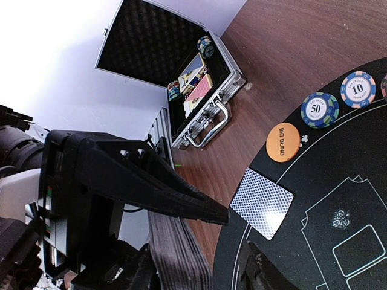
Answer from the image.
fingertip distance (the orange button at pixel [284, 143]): 18.0 cm.
